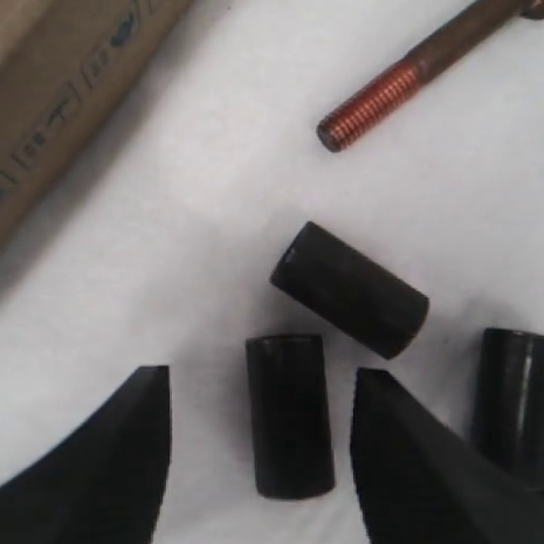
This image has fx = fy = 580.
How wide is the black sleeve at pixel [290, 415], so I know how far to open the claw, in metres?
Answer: Approximately 0.017 metres.
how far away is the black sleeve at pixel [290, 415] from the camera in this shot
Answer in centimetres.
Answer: Its depth is about 12.1 centimetres.
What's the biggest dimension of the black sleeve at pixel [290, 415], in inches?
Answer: Around 1.3 inches long.
